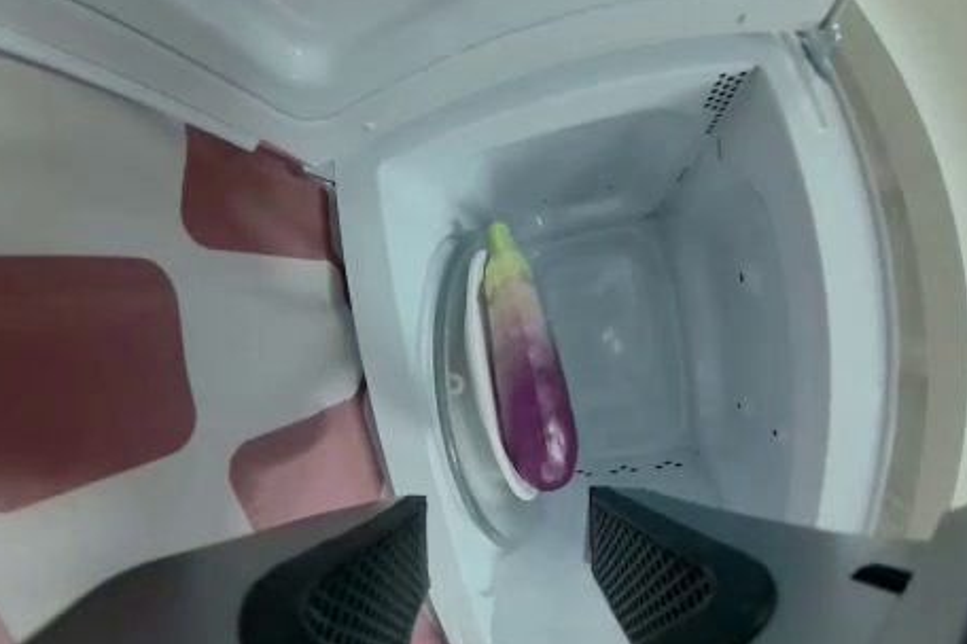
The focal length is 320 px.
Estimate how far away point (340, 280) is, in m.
0.167
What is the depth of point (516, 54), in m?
0.092
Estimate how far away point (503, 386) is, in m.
0.180
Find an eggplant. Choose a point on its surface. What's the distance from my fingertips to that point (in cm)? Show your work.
Where the fingertips would meet: at (520, 480), depth ≈ 11.0 cm
Eggplant: at (535, 418), depth ≈ 17.7 cm
Forward = object depth − fingertip depth = 17.7 − 11.0 = 6.7 cm
Right of the fingertips ≈ 1.3 cm
Down from the fingertips ≈ -0.5 cm
Straight-line distance = √(forward² + right² + down²) = √(6.7² + 1.3² + (-0.5)²) = 6.8 cm
